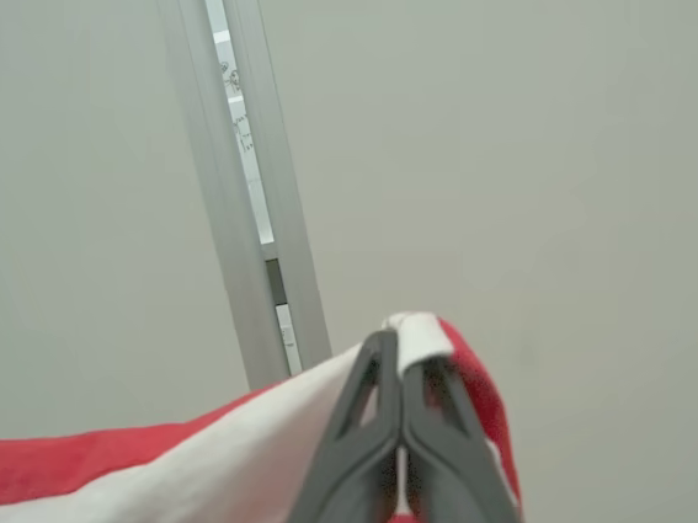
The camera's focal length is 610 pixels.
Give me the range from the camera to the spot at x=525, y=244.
51.0 centimeters
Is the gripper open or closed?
The gripper is closed, with its fingertips pinching the fabric.
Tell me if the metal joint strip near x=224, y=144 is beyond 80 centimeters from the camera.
nope
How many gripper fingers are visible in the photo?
Two
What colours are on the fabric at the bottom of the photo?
Red and white
